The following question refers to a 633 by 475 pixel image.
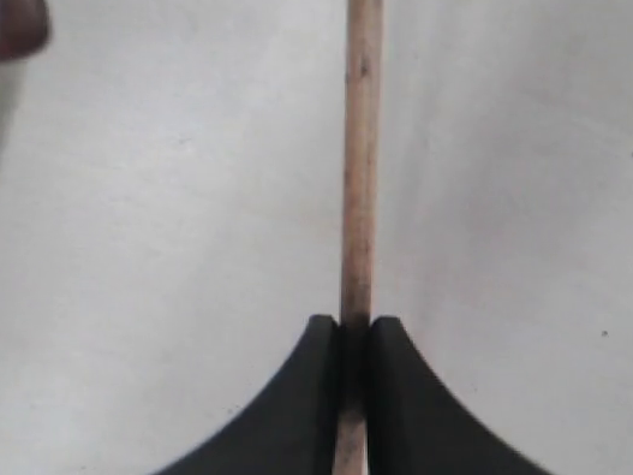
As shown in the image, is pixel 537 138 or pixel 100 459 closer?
pixel 537 138

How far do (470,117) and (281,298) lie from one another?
0.258 ft

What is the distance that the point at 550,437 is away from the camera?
0.651 ft

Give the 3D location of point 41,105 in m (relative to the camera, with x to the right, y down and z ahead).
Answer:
(-0.076, -0.037, 0.167)

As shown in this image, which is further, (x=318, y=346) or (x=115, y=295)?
(x=115, y=295)

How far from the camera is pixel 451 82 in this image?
15.8 centimetres

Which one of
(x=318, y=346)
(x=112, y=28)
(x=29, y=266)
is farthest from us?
(x=29, y=266)

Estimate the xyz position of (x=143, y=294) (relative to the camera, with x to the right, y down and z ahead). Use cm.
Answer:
(-5.4, 1.7, 18.8)

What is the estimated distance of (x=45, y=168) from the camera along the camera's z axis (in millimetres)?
174

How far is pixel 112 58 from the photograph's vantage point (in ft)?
0.527

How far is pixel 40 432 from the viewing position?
20.9cm

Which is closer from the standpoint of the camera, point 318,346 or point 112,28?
point 318,346

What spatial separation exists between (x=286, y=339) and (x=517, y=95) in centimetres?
10.1

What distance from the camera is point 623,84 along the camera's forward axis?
0.512 ft

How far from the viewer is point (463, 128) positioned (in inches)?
6.42

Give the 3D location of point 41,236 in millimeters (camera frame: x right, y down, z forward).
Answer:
(-82, -1, 182)

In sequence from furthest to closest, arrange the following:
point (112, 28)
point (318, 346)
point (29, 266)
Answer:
point (29, 266) > point (112, 28) > point (318, 346)

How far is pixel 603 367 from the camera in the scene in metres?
0.189

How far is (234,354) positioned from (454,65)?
4.39 inches

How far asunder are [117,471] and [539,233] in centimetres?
16.3

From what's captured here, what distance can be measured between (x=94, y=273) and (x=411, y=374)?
4.94 inches

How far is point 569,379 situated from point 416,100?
0.103m

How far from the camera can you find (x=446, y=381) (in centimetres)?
19.3
